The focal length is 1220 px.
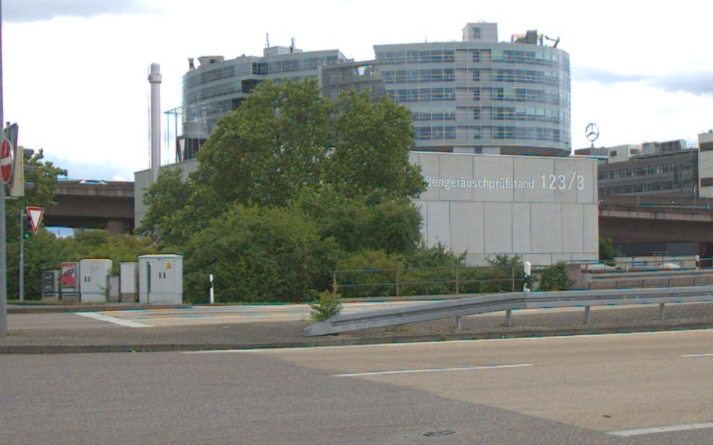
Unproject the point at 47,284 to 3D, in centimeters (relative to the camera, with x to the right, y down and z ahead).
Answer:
(-1212, 232, 4860)

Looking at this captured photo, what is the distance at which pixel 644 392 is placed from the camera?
45.2 ft

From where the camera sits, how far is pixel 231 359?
1827 centimetres

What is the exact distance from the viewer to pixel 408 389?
14220 millimetres

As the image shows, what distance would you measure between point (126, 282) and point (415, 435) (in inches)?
1483

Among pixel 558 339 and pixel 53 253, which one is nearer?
pixel 558 339

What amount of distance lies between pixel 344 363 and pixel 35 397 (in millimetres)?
5130

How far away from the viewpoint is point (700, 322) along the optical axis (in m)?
24.8

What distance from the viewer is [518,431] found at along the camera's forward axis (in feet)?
35.9

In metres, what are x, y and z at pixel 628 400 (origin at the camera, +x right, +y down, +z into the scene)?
(2.95, 1.84, 13.04)

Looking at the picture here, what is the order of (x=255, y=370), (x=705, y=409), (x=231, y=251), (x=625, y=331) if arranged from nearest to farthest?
1. (x=705, y=409)
2. (x=255, y=370)
3. (x=625, y=331)
4. (x=231, y=251)

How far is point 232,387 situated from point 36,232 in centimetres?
3643

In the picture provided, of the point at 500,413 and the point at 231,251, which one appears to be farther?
the point at 231,251

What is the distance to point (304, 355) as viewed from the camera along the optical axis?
62.5 ft

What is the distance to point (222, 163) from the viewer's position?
3145 inches

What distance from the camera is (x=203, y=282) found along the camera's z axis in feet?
156

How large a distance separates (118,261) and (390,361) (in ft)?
105

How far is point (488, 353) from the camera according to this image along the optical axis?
19243mm

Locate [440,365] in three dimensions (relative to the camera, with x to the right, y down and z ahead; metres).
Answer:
(1.19, 1.93, 17.15)

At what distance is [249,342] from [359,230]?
2998 centimetres

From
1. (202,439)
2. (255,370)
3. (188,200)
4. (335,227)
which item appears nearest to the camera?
(202,439)

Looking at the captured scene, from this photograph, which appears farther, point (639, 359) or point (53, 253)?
point (53, 253)

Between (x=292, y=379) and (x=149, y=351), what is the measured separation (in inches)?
186
